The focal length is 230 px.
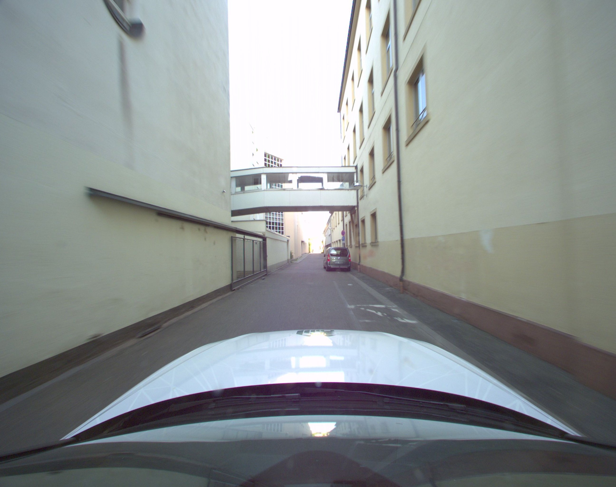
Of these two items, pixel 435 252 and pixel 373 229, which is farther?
pixel 373 229

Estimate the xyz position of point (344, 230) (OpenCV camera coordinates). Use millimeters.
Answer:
(3322, -1171, 23736)

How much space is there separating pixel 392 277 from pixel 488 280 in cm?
506

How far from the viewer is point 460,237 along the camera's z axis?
4.60 metres

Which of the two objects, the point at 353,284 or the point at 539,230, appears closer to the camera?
the point at 539,230

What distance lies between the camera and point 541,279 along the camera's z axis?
9.71 feet

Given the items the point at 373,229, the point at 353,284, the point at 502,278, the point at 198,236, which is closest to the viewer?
the point at 502,278

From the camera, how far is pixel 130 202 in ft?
12.9

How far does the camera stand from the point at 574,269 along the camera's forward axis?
248 centimetres

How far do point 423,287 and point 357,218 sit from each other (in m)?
9.81

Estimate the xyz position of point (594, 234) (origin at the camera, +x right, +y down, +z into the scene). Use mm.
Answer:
(2819, -73, 2302)

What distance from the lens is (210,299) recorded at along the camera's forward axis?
669 centimetres

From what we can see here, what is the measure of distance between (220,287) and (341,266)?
34.2 ft

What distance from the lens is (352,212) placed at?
17.3 meters

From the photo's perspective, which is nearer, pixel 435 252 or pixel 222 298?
pixel 435 252

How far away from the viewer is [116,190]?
366 centimetres

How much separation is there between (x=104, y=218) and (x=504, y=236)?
19.9ft

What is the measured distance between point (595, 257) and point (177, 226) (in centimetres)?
658

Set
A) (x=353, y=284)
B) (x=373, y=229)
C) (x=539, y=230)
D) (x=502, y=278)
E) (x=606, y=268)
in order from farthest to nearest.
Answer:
1. (x=373, y=229)
2. (x=353, y=284)
3. (x=502, y=278)
4. (x=539, y=230)
5. (x=606, y=268)

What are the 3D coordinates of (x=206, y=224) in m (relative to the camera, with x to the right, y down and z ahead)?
(-3.04, -0.50, 6.63)

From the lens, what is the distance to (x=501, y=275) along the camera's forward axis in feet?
11.9

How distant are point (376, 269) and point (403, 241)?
3932 mm

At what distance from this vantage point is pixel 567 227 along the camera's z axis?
2.55 meters
